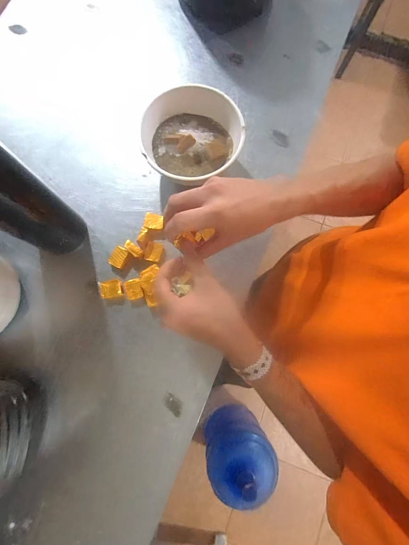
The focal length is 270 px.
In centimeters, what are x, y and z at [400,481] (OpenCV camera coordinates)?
(14.1, 15.1, 19.2)

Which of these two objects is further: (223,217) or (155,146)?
(155,146)

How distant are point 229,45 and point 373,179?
0.375 metres

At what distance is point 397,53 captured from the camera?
1.589 m

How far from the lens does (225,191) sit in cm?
26.7

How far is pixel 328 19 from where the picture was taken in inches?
20.50

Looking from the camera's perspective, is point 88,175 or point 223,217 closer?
point 223,217

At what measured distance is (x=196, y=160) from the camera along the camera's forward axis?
0.413 metres

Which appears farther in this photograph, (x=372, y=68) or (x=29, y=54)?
(x=372, y=68)

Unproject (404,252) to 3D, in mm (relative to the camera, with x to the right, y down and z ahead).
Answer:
(186, -19, 249)

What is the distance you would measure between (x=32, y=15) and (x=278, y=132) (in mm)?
504

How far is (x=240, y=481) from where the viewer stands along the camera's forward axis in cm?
88.3

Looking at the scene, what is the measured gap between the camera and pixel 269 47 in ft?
1.602

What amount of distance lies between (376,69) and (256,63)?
1.568 m

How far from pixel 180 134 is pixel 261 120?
0.152 meters

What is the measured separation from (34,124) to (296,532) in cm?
192.6

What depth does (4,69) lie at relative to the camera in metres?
0.482

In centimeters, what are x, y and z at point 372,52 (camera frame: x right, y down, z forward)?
(100.5, -131.5, 159.7)

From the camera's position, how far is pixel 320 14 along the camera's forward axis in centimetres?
51.6

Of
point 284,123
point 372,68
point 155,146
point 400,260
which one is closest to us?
point 400,260

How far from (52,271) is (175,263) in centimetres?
29.9

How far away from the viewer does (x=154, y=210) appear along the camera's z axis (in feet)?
1.447

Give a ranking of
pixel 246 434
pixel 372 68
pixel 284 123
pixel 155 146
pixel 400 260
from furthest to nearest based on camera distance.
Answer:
pixel 372 68
pixel 246 434
pixel 284 123
pixel 155 146
pixel 400 260
